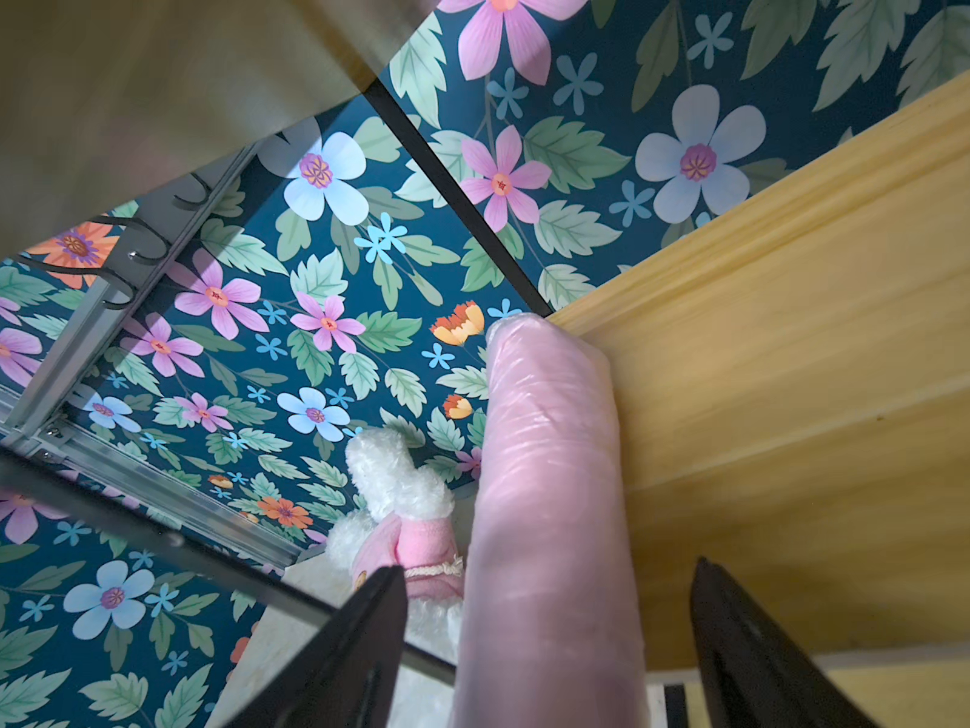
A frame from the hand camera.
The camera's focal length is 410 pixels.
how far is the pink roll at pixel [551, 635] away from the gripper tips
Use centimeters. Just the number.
0.9
